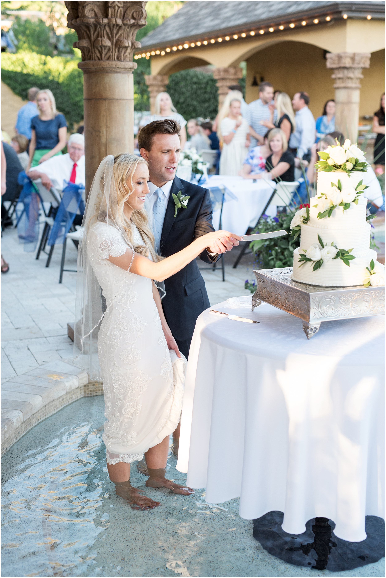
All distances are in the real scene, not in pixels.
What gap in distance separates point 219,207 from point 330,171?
15.7 feet

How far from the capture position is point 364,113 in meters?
15.3

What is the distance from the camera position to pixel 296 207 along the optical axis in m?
5.43

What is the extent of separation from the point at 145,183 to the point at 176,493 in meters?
1.57

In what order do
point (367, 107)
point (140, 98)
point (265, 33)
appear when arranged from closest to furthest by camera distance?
point (265, 33), point (367, 107), point (140, 98)

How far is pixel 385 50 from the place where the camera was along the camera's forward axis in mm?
6840

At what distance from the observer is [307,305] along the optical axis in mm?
2311

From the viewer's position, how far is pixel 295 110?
385 inches

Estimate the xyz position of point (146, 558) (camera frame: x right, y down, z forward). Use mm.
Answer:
(-199, 1150, 2531)

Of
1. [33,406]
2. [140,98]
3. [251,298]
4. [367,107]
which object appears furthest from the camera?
[140,98]

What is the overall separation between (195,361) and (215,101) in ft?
73.9

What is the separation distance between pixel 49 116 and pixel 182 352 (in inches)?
267

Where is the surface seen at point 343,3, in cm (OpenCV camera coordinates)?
(257, -486, 1011)

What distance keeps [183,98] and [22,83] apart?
6.31 metres

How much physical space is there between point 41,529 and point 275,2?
1283 cm

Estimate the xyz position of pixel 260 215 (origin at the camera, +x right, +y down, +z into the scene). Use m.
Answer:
(0.88, -0.97, 7.77)

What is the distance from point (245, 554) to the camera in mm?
2549

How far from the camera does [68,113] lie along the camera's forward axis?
77.1 feet

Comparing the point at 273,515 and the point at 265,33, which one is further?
the point at 265,33

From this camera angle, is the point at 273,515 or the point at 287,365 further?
the point at 273,515

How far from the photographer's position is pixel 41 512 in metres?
2.89

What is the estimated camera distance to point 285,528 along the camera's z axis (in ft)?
7.11

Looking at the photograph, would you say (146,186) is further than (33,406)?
No
